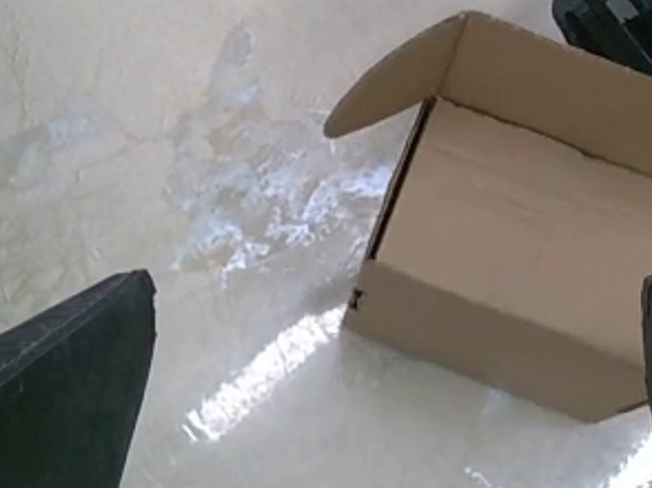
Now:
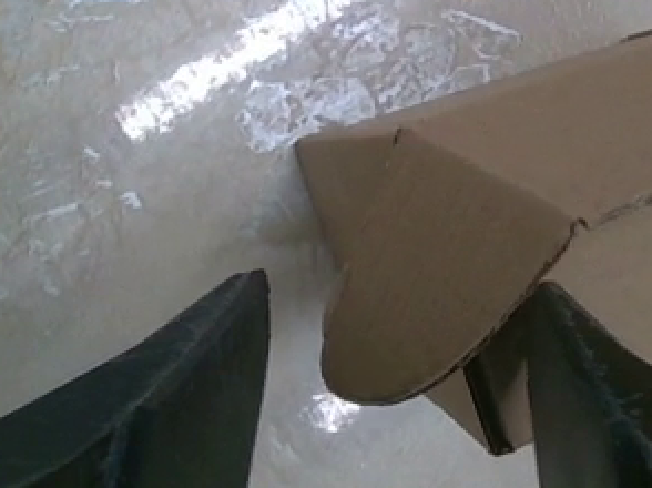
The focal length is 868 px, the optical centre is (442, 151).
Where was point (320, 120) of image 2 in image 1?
[218, 188]
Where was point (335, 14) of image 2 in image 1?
[223, 121]
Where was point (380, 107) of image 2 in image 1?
[258, 175]
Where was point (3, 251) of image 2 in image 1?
[11, 294]
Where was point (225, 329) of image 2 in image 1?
on the gripper
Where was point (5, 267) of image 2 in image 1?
[12, 304]
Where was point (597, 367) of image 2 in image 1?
on the gripper
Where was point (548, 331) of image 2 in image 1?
on the gripper
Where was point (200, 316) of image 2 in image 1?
on the gripper
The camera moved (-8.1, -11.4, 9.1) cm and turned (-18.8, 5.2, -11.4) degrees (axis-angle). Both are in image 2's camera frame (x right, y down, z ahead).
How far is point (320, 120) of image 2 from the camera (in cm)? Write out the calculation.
Match in image 1: (218, 188)
Lens distortion: small
Without the rotation = (218, 188) rotated by (18.8, -5.2, 11.4) degrees = (144, -164)
Parallax in y = -164 - 120 = -284 px
Pixels from centre = -164 - 151 = -315 px
Depth = (focal length * move down - pixels from centre * move ahead) / parallax = (868 * (-11.4) - (-315) * 9.1) / (-284) = (-9895.2 - (-2866.5)) / (-284) = -7028.7 / (-284) = 24.7 cm
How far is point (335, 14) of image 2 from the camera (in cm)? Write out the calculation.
Match in image 1: (223, 121)
Lens distortion: small
Without the rotation = (223, 121) rotated by (18.8, -5.2, 11.4) degrees = (158, -240)
Parallax in y = -240 - 14 = -254 px
Pixels from centre = -240 - 151 = -391 px
Depth = (focal length * move down - pixels from centre * move ahead) / parallax = (868 * (-11.4) - (-391) * 9.1) / (-254) = (-9895.2 - (-3558.1)) / (-254) = -6337.1 / (-254) = 24.9 cm
